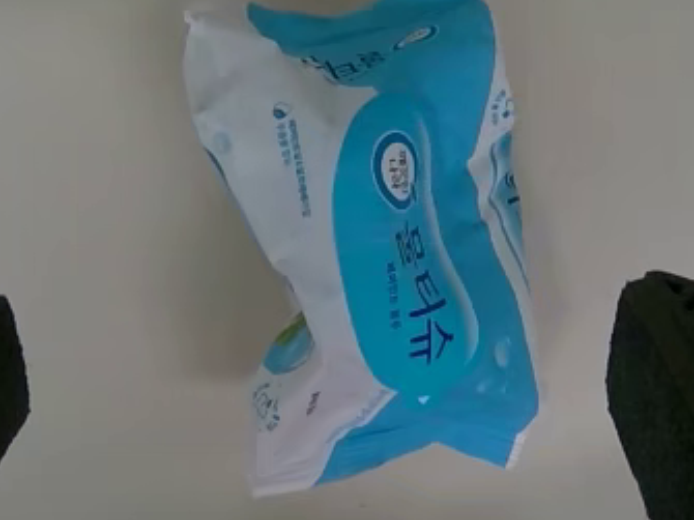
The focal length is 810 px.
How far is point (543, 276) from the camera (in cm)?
26.2
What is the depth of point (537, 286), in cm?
26.2
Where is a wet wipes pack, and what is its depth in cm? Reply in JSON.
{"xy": [353, 129], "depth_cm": 18.8}
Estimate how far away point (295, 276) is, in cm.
19.0
